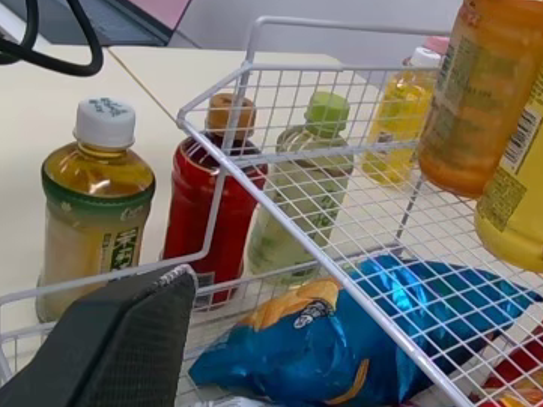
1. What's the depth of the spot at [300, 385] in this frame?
29.6 cm.
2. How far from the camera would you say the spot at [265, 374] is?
31.0 cm.
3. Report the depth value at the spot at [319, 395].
30.0 cm.
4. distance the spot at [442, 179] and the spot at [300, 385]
13.7 cm.
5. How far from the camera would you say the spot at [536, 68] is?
27.7 cm.
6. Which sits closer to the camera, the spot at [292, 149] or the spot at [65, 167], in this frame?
The spot at [65, 167].
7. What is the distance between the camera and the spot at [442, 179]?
32.3 cm.
